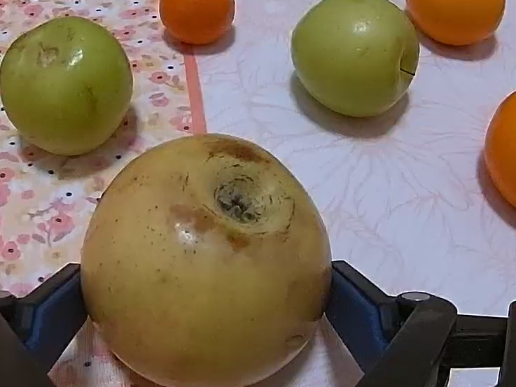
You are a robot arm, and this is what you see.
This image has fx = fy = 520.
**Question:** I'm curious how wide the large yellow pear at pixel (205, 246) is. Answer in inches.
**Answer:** 2.5 inches

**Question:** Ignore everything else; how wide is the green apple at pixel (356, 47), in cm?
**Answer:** 5.2 centimeters

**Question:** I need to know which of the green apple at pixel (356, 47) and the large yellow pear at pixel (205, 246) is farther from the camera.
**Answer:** the green apple

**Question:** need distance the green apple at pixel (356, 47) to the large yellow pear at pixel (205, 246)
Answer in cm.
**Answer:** 11.9 centimeters

